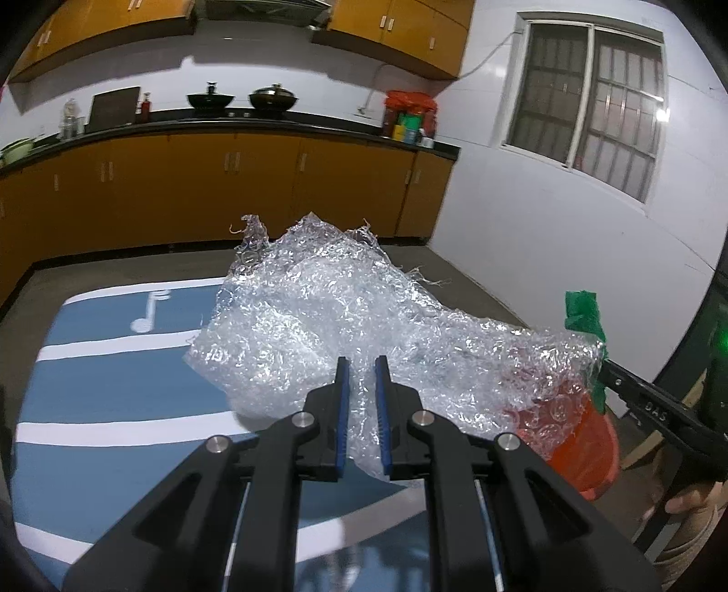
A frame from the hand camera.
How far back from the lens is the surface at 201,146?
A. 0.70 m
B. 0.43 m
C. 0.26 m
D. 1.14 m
D.
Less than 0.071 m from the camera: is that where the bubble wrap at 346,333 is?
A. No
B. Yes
A.
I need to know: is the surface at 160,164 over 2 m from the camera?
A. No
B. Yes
A.
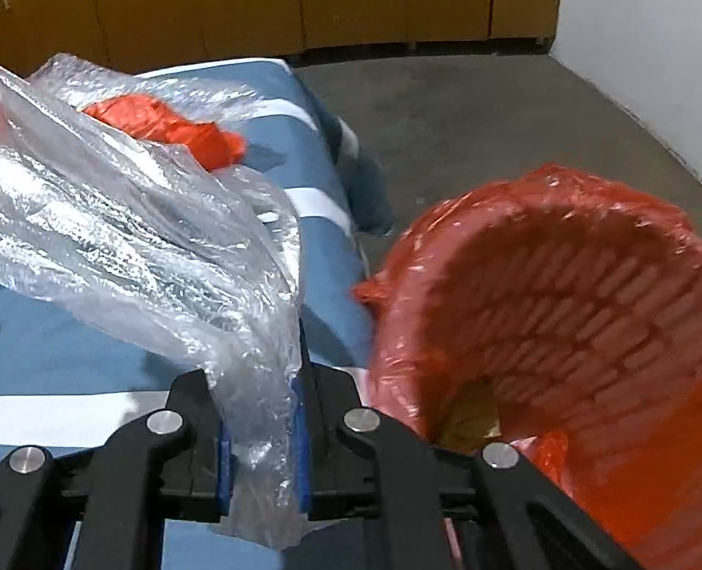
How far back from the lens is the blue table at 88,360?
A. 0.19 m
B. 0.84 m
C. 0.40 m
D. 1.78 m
A.
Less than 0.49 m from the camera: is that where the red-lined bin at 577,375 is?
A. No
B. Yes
B.
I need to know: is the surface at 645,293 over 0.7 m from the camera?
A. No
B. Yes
A.
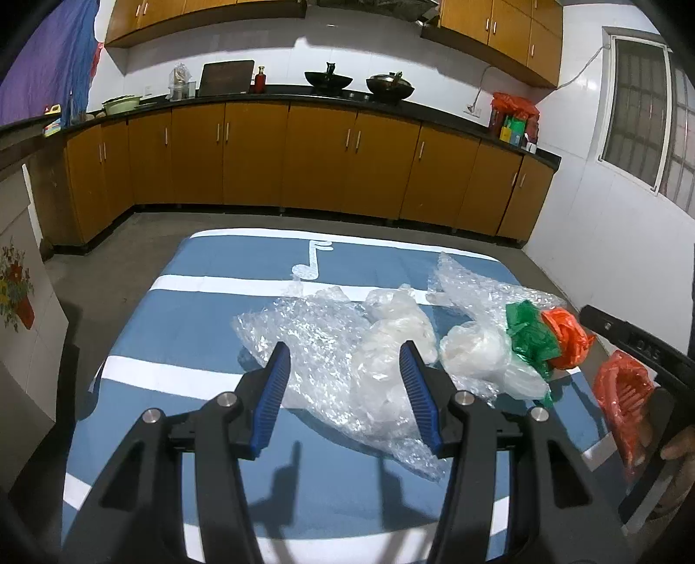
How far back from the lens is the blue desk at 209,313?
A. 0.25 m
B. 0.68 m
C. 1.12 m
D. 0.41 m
A.
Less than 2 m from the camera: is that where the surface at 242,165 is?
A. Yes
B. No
A.
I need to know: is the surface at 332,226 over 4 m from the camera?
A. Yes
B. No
B.
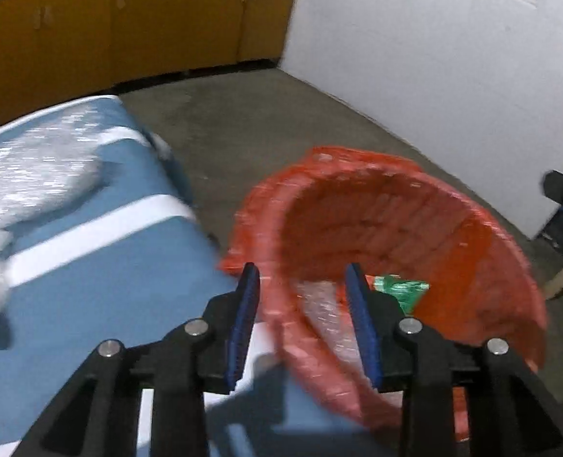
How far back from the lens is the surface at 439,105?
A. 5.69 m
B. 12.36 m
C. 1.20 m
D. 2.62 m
C.
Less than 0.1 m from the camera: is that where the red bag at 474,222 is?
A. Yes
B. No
B.
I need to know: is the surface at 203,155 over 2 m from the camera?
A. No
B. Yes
A.
